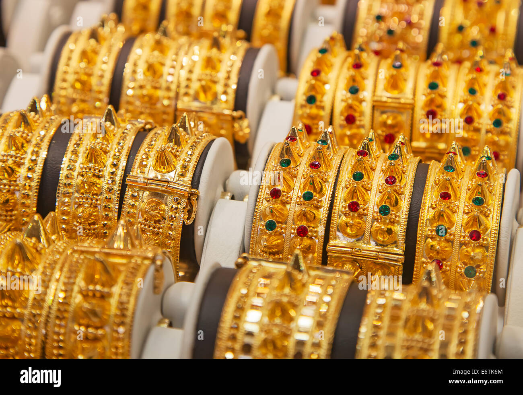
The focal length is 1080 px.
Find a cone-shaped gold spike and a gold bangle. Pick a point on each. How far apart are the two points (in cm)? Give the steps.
Cone-shaped gold spike: pixel (38, 231), depth ≈ 39.4 cm
Gold bangle: pixel (165, 188), depth ≈ 42.6 cm
Gap across the image ≈ 4.7 cm
Depth gap = 42.6 − 39.4 = 3.2 cm
Total distance = √(gap across the image² + depth gap²) = √(4.7² + 3.2²) = 5.7 cm
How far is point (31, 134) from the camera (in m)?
0.447
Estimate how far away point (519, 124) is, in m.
0.474
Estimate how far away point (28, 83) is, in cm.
54.6
